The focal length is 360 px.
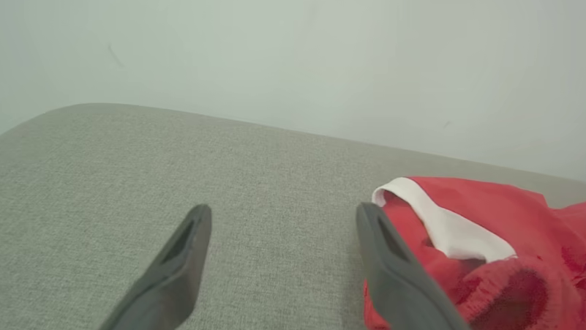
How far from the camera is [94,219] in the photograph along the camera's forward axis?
248mm

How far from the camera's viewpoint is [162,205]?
0.888ft

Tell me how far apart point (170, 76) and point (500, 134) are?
584 millimetres

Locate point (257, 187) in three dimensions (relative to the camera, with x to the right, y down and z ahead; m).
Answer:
(-0.031, 0.020, 0.311)

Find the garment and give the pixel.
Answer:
(579, 278)

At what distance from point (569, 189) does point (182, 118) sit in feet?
1.635

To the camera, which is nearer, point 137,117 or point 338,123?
point 137,117

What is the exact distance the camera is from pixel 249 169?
338 mm

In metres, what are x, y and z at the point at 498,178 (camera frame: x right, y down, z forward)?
(0.249, 0.017, 0.430)

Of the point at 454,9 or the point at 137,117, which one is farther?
the point at 454,9

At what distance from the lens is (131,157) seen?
1.090ft

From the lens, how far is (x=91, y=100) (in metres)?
0.627

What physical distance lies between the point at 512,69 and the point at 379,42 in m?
0.223

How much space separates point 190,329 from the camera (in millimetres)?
185

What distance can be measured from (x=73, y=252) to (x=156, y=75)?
45.1 cm

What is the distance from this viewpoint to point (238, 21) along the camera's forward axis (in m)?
0.572

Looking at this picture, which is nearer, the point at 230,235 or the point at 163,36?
the point at 230,235

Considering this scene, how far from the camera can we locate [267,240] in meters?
0.253
